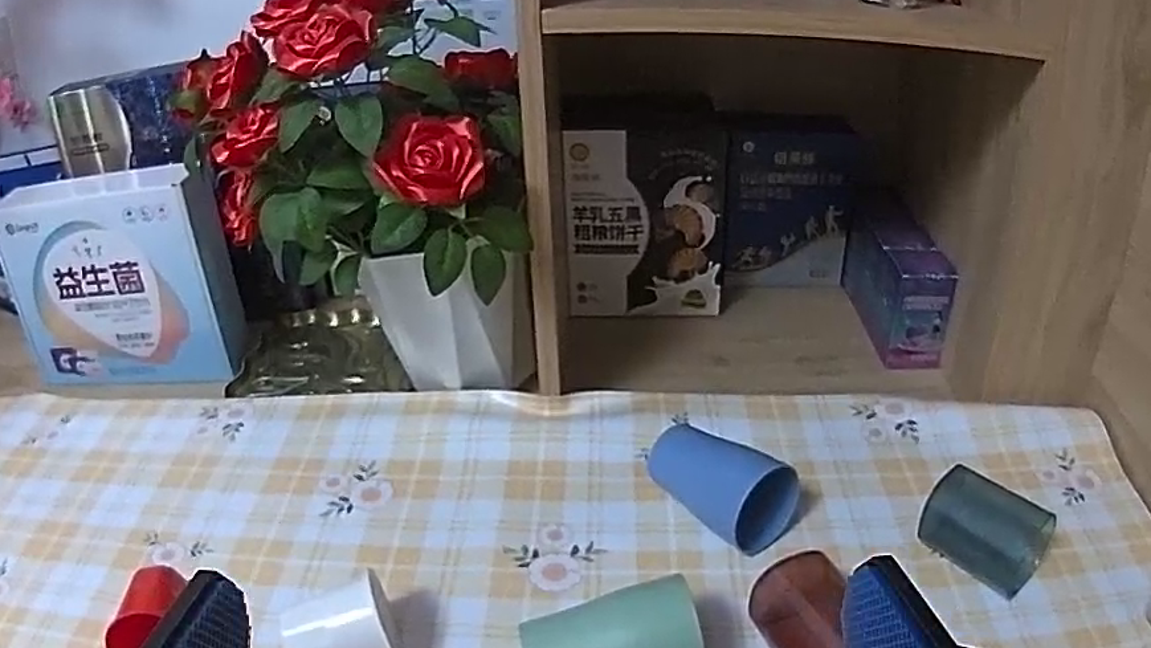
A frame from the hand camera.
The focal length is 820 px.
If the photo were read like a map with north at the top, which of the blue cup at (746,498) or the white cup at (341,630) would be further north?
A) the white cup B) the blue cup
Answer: B)
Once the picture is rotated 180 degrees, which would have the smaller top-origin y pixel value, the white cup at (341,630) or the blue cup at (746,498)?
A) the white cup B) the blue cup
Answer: A)
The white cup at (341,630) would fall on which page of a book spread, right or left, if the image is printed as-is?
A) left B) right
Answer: A)
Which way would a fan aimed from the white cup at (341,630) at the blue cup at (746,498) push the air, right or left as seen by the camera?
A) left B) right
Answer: B)
